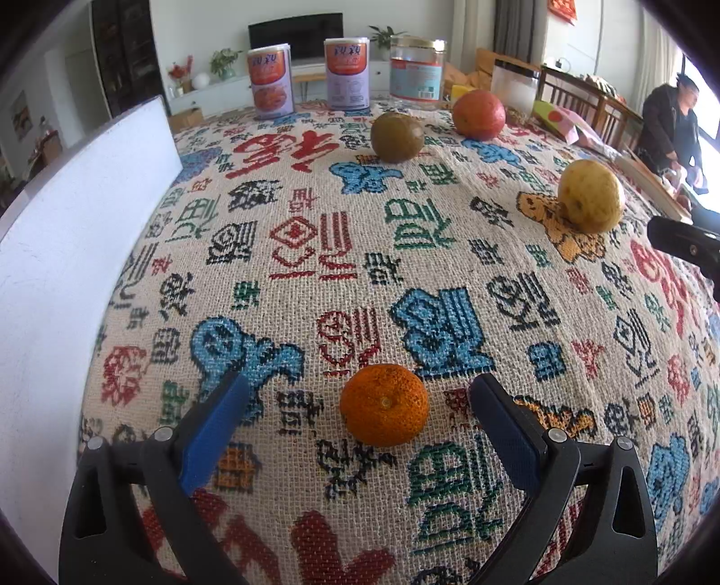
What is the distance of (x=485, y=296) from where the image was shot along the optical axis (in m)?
0.139

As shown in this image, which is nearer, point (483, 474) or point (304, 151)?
point (483, 474)

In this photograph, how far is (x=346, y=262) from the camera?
0.511ft

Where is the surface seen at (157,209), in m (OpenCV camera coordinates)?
(-0.189, -0.084, 0.206)

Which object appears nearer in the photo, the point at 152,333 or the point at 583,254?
the point at 152,333

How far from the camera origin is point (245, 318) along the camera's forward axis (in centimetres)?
13.4

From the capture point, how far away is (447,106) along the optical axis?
36.5cm

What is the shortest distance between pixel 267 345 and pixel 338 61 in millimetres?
376

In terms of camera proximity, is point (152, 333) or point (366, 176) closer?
point (152, 333)

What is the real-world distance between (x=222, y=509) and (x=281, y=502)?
2.7 centimetres

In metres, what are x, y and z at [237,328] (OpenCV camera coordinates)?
(-0.059, 0.015, 0.130)

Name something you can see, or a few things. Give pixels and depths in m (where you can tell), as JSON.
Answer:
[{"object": "small orange mandarin", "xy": [384, 404], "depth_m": 0.086}, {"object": "white flat board", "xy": [68, 270]}]

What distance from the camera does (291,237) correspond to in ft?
0.557

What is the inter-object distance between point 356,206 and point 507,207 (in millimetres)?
123

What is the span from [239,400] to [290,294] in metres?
0.062

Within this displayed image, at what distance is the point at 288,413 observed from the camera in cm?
10.5

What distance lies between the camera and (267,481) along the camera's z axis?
88 mm

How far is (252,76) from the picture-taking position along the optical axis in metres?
0.284
